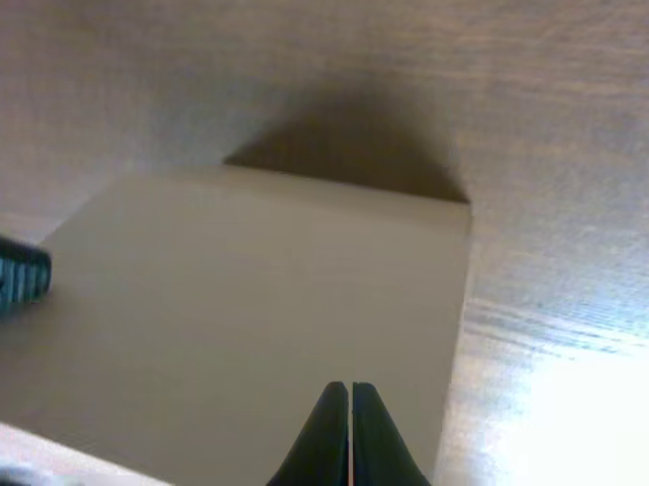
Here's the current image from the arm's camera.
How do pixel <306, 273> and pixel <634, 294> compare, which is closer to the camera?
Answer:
Pretty sure it's pixel <306, 273>.
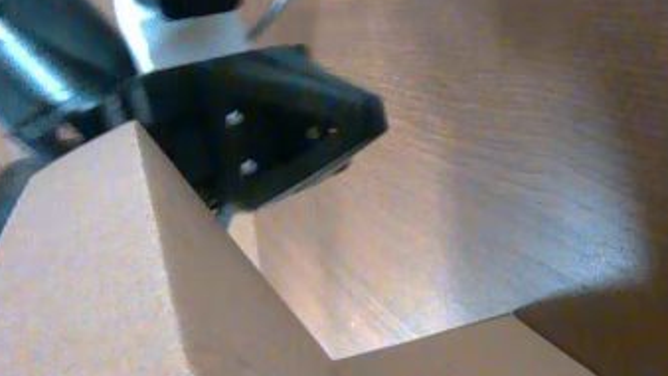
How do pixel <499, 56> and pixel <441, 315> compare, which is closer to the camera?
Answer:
Pretty sure it's pixel <499, 56>.
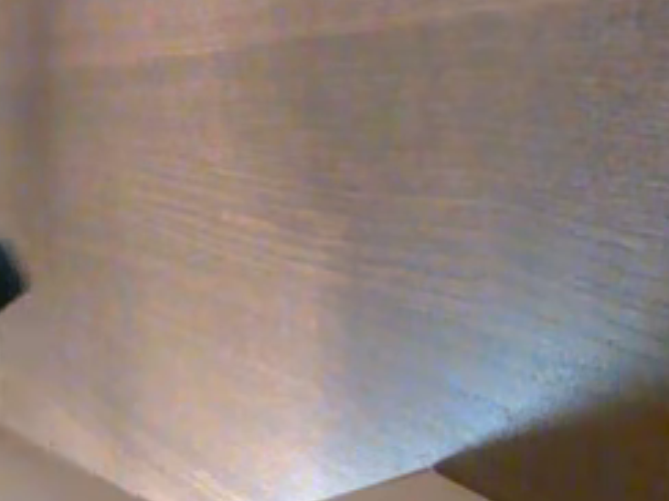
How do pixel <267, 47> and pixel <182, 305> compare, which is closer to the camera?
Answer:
Pretty sure it's pixel <267, 47>.
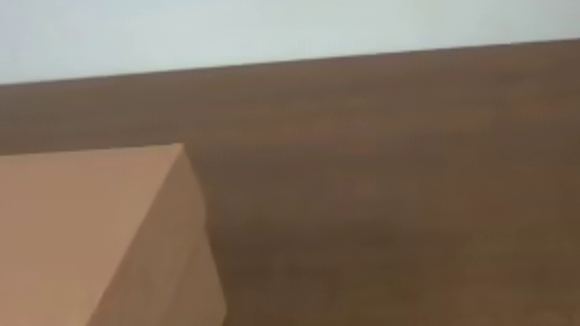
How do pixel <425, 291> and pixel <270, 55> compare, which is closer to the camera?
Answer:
Pretty sure it's pixel <425, 291>.
